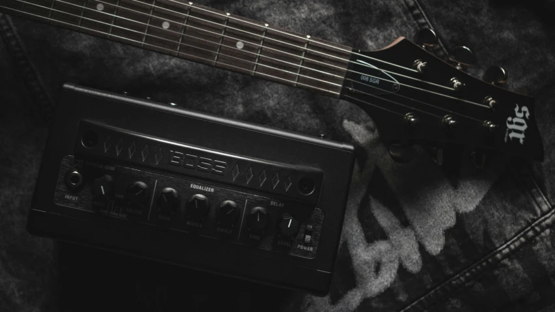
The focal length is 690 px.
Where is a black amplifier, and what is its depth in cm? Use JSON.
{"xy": [191, 188], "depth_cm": 53.8}
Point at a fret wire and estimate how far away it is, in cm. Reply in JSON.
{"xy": [183, 31], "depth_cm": 55.8}
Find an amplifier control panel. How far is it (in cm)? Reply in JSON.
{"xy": [189, 206], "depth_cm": 52.9}
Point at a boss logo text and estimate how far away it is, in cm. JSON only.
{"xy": [197, 163], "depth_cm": 53.5}
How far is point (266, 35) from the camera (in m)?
0.559
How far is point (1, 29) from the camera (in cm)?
60.7
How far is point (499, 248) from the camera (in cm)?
61.3
